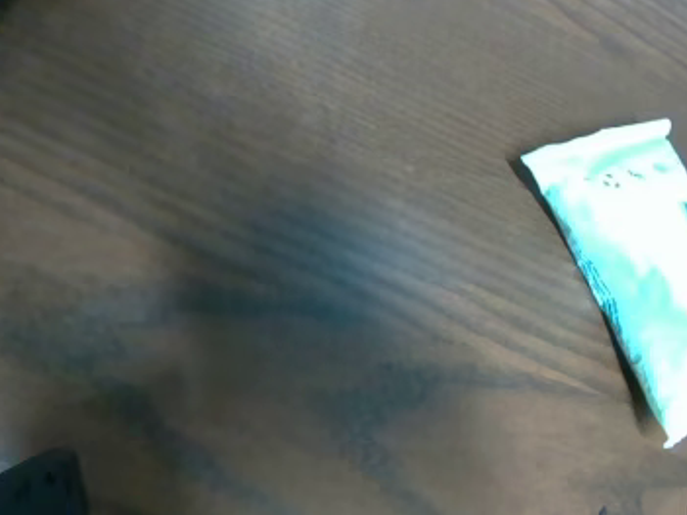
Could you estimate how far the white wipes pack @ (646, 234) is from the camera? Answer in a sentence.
From where the picture was taken, the white wipes pack @ (646, 234) is about 24.1 centimetres away.

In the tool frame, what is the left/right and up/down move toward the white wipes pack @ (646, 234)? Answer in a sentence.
Aligning the claw with the white wipes pack @ (646, 234) in gripper coordinates takes 10.1 centimetres to the right and 2.4 centimetres down.

